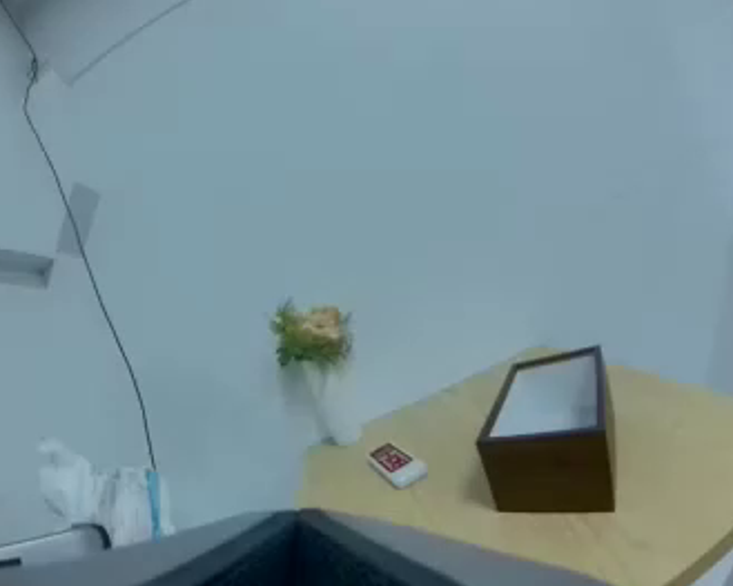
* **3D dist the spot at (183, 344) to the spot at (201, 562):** 80.2 cm
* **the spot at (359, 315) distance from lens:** 77.2 cm
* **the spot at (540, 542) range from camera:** 26.5 cm
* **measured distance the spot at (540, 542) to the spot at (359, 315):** 57.2 cm
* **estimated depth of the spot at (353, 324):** 76.9 cm
